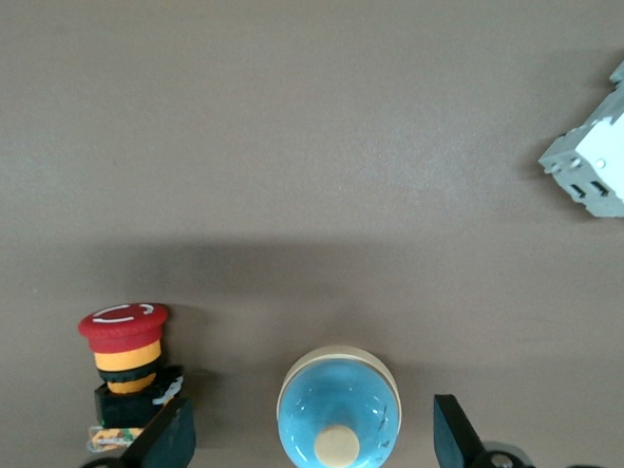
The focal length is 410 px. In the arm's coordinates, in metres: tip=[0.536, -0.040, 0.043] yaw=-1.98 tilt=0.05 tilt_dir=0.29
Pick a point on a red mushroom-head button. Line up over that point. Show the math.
Red mushroom-head button: at (125, 354)
Where the gripper would land: (317, 380)
Error right in the image ~ -0.088 m
Error up in the image ~ 0.013 m
Image right, in the arm's axes = (cos(yaw), sin(yaw)) = (cos(-1.98), sin(-1.98)) = (-0.398, -0.917)
Image up, in the arm's axes = (-sin(yaw), cos(yaw)) = (0.917, -0.398)
Move = error right * image right + error up * image up = -0.088 * (-0.398, -0.917) + 0.013 * (0.917, -0.398) = (0.047, 0.076) m
Goal = tip + move = (0.536, -0.040) + (0.047, 0.076) = (0.583, 0.036) m
Distance to move = sqrt(0.047**2 + 0.076**2) = 0.089 m
Already lined up (within 0.02 m)? 0.089 >= 0.02, so no
